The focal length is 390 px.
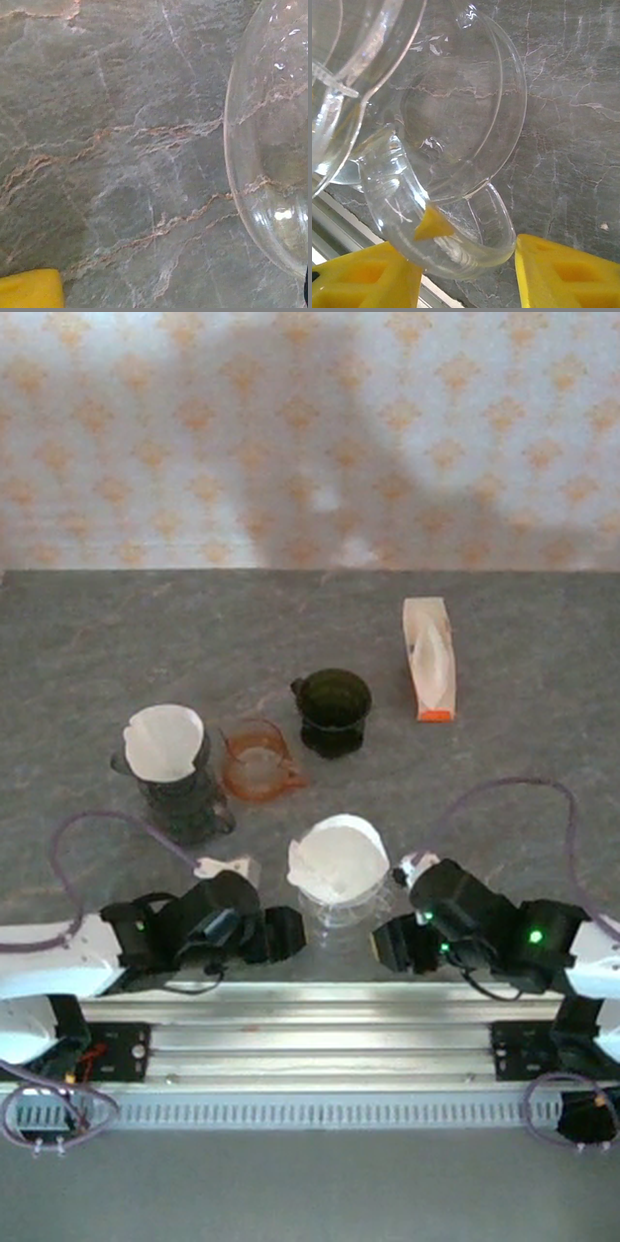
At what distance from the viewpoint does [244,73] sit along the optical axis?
11.9 cm

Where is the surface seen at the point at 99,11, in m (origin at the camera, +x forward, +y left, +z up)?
(0.092, 0.013, 0.034)

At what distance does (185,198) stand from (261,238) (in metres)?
0.038

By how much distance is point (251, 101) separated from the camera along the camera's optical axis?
4.79 inches

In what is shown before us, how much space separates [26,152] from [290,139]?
0.088 metres

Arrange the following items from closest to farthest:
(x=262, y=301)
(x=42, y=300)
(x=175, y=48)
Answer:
(x=42, y=300) → (x=175, y=48) → (x=262, y=301)

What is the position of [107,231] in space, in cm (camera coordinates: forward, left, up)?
(10.1, 1.2, -2.0)

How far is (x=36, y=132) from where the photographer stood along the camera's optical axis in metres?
0.088

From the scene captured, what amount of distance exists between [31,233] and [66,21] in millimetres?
49

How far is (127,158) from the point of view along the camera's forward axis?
101 millimetres

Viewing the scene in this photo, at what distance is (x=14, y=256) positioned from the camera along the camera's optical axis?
0.090 m

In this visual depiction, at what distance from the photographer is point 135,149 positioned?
0.102 metres

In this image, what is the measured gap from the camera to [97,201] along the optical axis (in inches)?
3.88

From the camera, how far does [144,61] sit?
10.0cm

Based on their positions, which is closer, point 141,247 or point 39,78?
point 39,78

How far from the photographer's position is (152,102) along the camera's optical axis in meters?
0.103

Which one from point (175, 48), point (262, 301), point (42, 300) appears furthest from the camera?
point (262, 301)

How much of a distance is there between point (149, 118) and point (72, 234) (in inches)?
1.37

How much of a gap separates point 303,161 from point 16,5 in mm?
105

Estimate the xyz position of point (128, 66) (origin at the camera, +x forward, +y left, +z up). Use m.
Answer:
(0.098, 0.006, 0.022)

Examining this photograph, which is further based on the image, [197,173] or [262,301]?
[262,301]

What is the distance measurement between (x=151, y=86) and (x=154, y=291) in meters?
0.058

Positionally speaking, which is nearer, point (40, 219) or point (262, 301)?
point (40, 219)
